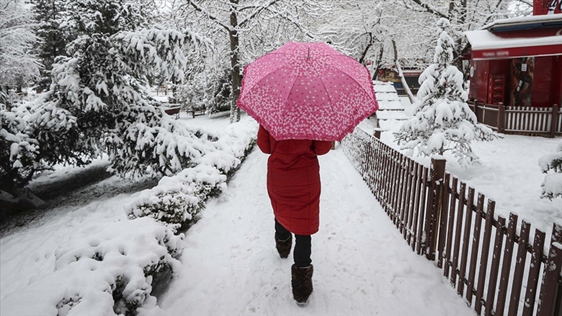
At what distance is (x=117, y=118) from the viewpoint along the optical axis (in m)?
7.47

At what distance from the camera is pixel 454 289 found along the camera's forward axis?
310 cm

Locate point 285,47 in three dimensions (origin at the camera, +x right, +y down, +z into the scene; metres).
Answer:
(0.04, -0.99, 2.79)

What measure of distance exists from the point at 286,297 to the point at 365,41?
22598 millimetres

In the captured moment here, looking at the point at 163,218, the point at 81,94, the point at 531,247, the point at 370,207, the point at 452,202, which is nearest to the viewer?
the point at 531,247

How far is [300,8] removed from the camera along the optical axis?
14695 millimetres

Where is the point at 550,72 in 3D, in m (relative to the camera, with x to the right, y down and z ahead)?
(10.84, -3.45, 12.50)

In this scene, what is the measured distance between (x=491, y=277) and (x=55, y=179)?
1159 cm

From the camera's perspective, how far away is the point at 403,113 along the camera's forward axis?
1706cm

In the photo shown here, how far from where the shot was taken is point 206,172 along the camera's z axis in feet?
18.6

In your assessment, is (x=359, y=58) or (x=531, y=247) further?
(x=359, y=58)

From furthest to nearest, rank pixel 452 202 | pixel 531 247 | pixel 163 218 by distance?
pixel 163 218 → pixel 452 202 → pixel 531 247

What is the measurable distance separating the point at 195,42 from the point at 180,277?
17.6ft

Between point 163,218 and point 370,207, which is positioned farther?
point 370,207

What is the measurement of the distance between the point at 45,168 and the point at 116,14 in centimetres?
435

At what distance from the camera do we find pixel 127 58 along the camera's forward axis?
7.07 meters

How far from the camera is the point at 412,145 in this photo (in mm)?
7750

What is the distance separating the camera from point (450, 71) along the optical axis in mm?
7215

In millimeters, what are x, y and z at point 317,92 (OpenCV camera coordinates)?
(271, -488, 2328)

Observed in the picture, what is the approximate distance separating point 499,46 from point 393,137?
7.33 metres

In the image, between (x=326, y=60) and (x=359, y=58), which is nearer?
(x=326, y=60)

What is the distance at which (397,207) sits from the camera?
4543 mm

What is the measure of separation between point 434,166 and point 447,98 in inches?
187
